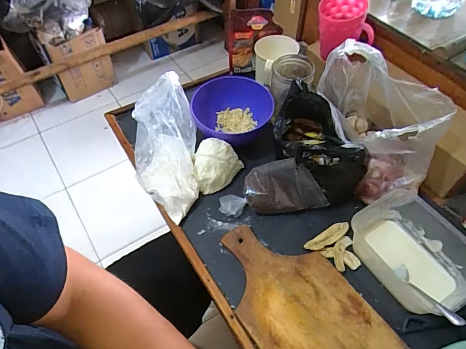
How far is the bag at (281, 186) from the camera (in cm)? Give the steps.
Opposite edges: (244, 196), (318, 184)
Physical size ≈ 12.5 cm
Size in pixels = √((318 − 244)² + (196 − 184)²) = 75 px
Focal length ≈ 340 px
Distance = focal length × physical size / size in pixels = 340 × 12.5 / 75 = 56.7 cm
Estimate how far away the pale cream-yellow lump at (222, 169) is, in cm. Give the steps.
Opposite edges: (212, 137), (212, 194)
Physical size ≈ 10.2 cm
Size in pixels = 194 − 137 = 57 px
Distance = focal length × physical size / size in pixels = 340 × 10.2 / 57 = 60.8 cm
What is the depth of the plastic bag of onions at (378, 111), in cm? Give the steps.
Opposite edges: (316, 88), (430, 163)
Physical size ≈ 21.4 cm
Size in pixels = √((430 − 316)² + (163 − 88)²) = 136 px
Distance = focal length × physical size / size in pixels = 340 × 21.4 / 136 = 53.5 cm
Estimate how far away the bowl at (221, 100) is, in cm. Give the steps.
Opposite edges: (190, 109), (274, 109)
Physical size ≈ 16.2 cm
Size in pixels = 274 − 190 = 84 px
Distance = focal length × physical size / size in pixels = 340 × 16.2 / 84 = 65.6 cm
